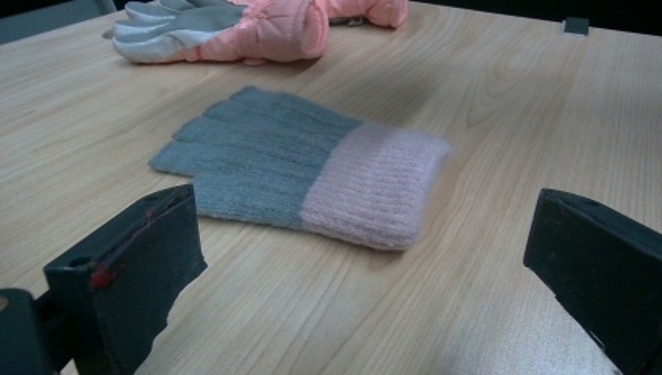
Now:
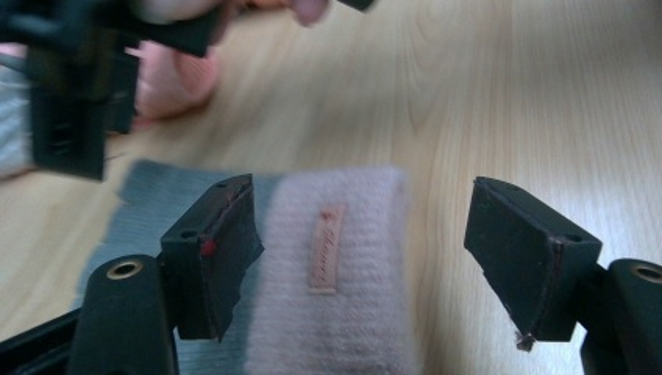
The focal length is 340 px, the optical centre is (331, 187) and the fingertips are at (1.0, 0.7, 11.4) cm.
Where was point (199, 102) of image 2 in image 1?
[308, 59]
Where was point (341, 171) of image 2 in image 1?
[403, 129]
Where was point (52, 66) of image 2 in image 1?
out of view
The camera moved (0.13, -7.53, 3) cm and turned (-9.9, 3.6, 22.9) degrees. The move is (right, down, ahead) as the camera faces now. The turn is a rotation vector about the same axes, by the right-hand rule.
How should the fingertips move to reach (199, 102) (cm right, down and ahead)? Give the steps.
In image 1: (308, 59)
Lens distortion: small
With the camera's turn undone = (308, 59) rotated by (9.9, -3.6, -22.9) degrees = (219, 12)
Parallax in y = 12 − 102 = -90 px
Pixels from centre = 12 − 187 = -175 px
Depth = (focal length × move down − pixels from centre × move ahead) ÷ parallax = (340 × (-7.53) − (-175) × 3) ÷ (-90) = (-2560.2 − (-525)) ÷ (-90) = -2035.2 ÷ (-90) = 22.6 cm
Right of the camera = (x − centre x) × depth ÷ focal length = (199 − 331) × 22.6 ÷ 340 = -8.8 cm
Down from the camera = (y − centre y) × depth ÷ focal length = (102 − 187) × 22.6 ÷ 340 = -5.7 cm
Offset = (right, down, depth) − fingertips = (-8.8, -5.7, 22.6) − (1.0, 0.7, 11.4) = (-9.8, -6.4, 11.2) cm
Would closing now pinch that exact spot? no
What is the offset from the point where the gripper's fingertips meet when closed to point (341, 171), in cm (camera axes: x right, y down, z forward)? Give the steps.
In image 1: (403, 129)
Lens distortion: small
With the camera's turn undone = (403, 129) rotated by (9.9, -3.6, -22.9) degrees = (343, 48)
Parallax in y = 48 − 171 = -123 px
Pixels from centre = 48 − 187 = -139 px
Depth = (focal length × move down − pixels from centre × move ahead) ÷ parallax = (340 × (-7.53) − (-139) × 3) ÷ (-123) = (-2560.2 − (-417)) ÷ (-123) = -2143.2 ÷ (-123) = 17.4 cm
Right of the camera = (x − centre x) × depth ÷ focal length = (341 − 331) × 17.4 ÷ 340 = 0.5 cm
Down from the camera = (y − centre y) × depth ÷ focal length = (171 − 187) × 17.4 ÷ 340 = -0.8 cm
Offset = (right, down, depth) − fingertips = (0.5, -0.8, 17.4) − (1.0, 0.7, 11.4) = (-0.5, -1.5, 6.0) cm
Would closing now pinch that exact spot? no
